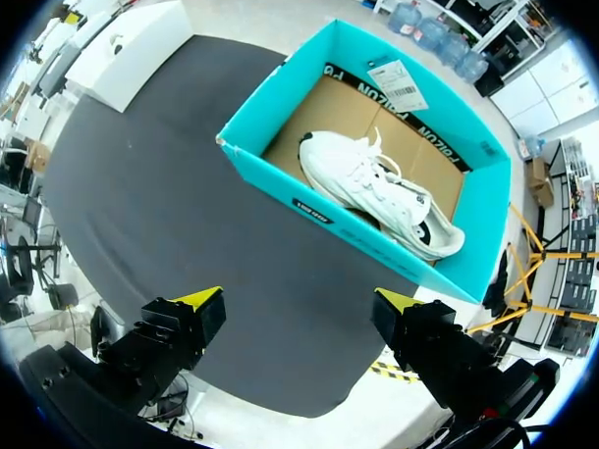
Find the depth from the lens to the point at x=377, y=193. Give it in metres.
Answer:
0.247
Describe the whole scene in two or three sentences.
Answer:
An open teal box with white footwear inside sits on a table with a dark grey surface, and a white box stands near the table's far edge. Two black gripper parts with yellow tips reach in from the bottom of the view. Around the table is a cluttered, brightly lit room with large water bottles, shelves and yellow-orange metal frames.
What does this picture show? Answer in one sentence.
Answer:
It shows a robot's black and yellow grippers over a dark grey table that holds an open teal box with white footwear in it.
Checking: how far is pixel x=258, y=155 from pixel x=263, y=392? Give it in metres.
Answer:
0.461
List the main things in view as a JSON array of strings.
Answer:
["teal box", "white footwear", "white label", "dark grey table surface", "white box", "black grippers with yellow tips", "large water bottles", "shelves", "yellow-orange metal frame"]
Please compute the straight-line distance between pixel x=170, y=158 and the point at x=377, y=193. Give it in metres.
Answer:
0.366
